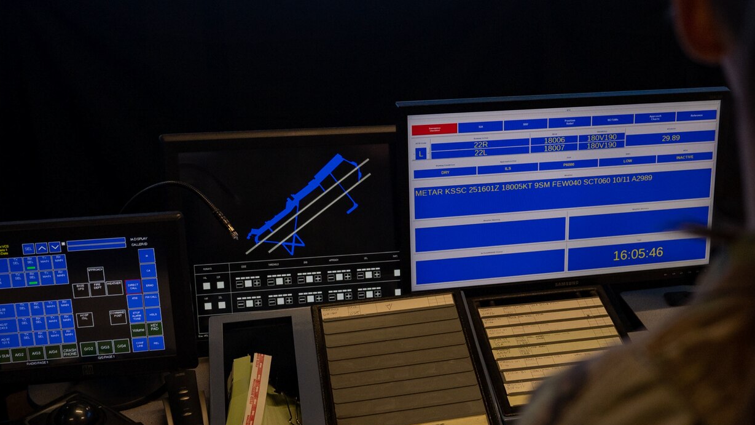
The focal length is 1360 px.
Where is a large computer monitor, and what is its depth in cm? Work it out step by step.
Location: (561, 185)
Opposite edges: (408, 202), (715, 168)
Size in pixels = √((715 − 408)² + (202 − 168)²) = 309 px
Actual size ≈ 44.0 cm
Distance = focal length × actual size / size in pixels = 1360 × 44.0 / 309 = 193.7 cm
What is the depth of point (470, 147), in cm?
187.7
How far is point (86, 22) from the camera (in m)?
2.58
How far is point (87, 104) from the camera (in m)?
2.61
